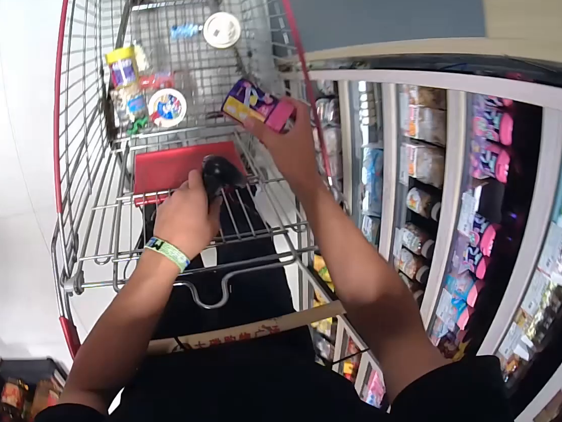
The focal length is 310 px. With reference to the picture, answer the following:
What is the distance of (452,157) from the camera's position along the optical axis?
576 mm

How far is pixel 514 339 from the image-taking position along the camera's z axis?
0.498m

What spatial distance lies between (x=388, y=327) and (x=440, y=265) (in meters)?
0.412

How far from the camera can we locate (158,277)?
361mm

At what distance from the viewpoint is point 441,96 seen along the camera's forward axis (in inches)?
24.46

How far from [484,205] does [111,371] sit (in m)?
0.791

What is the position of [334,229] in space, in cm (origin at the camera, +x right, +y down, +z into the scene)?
(7.0, 2.5, 40.1)

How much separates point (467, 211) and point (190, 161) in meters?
0.608

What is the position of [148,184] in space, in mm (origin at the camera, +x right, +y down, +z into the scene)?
(-252, -48, 555)

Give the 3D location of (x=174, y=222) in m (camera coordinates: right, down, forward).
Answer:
(-0.139, 0.017, 0.393)

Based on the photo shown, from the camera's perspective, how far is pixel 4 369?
118.7 cm

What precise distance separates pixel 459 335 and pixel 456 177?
0.449m

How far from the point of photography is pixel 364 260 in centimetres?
38.3

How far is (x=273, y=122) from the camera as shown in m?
0.442

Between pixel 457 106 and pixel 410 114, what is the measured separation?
0.596 ft

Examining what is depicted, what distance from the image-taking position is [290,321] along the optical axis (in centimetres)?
49.3

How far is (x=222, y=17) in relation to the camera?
26.63 inches
